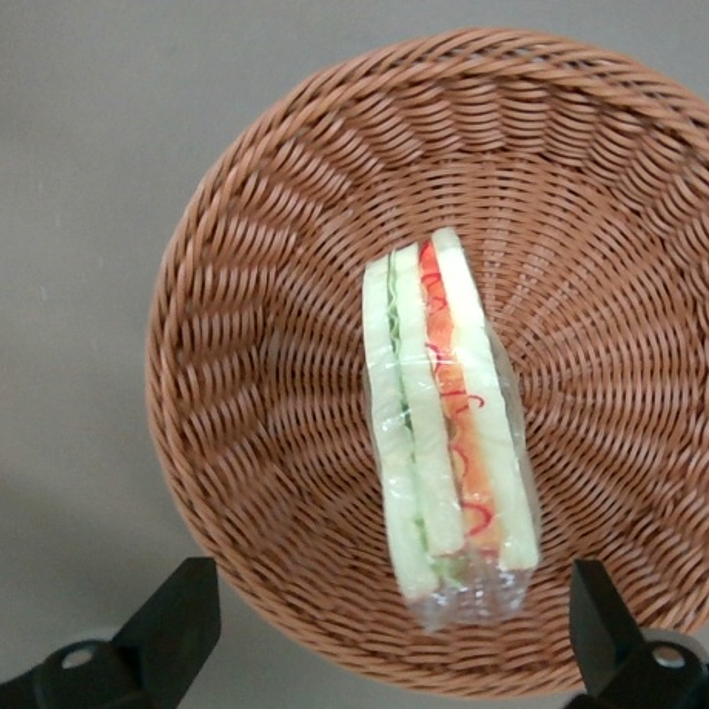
Vertical direction in the photo, the basket near (x=672, y=215) to the sandwich: down.
direction to move the basket near (x=672, y=215) to reach the sandwich, left or right: left
